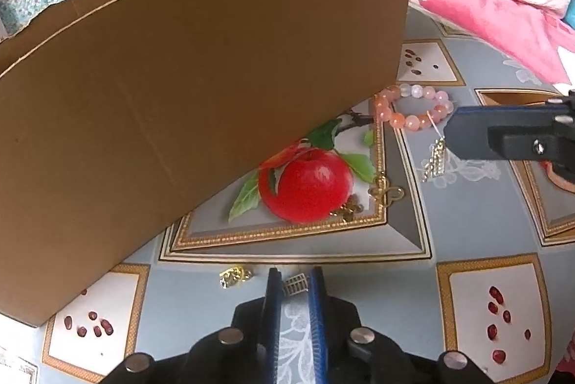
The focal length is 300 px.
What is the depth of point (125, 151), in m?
0.100
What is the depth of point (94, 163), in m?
0.092
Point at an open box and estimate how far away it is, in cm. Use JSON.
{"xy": [143, 112], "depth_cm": 9.5}
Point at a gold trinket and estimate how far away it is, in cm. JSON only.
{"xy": [234, 276], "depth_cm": 12.9}
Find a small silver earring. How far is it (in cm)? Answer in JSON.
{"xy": [295, 284], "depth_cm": 12.6}
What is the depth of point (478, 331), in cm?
10.5
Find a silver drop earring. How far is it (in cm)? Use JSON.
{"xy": [435, 161], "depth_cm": 15.6}
